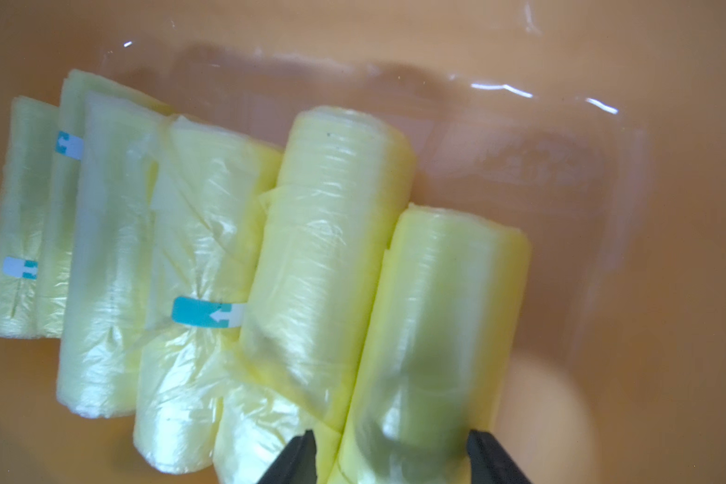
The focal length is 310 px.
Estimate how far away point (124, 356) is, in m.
0.14
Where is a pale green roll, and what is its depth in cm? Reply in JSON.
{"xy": [23, 239], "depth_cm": 17.4}
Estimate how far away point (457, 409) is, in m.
0.09
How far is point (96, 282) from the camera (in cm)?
13.8
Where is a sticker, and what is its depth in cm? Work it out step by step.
Location: (196, 312)
Edges: (172, 309), (242, 317)
Span in the image = √((242 - 172)² + (317 - 309)²) = 70 px
Actual span ≈ 2.7 cm
Depth = focal length × actual span / span in the image = 310 × 2.7 / 70 = 12.0 cm
